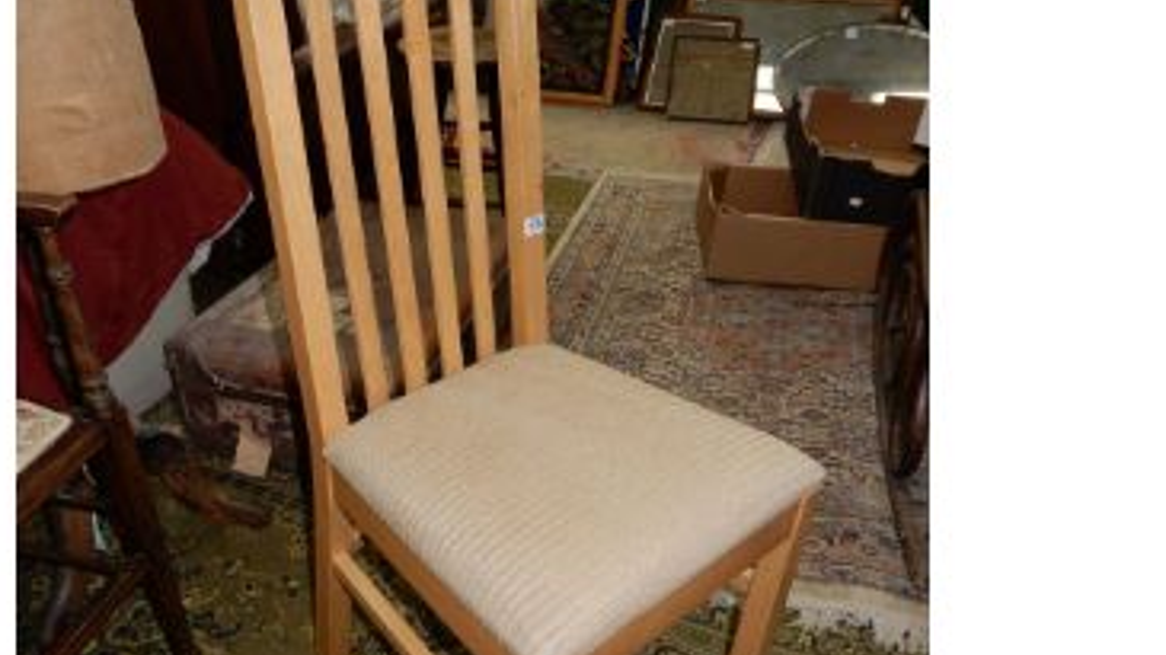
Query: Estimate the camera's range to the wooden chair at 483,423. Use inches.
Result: 43.0 in, roughly.
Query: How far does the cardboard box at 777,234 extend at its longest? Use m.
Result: Maybe 0.436 m.
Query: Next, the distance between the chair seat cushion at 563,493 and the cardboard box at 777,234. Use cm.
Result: Around 150.2 cm, point to point.
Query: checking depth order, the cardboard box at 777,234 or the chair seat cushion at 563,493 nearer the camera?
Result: The chair seat cushion is closest.
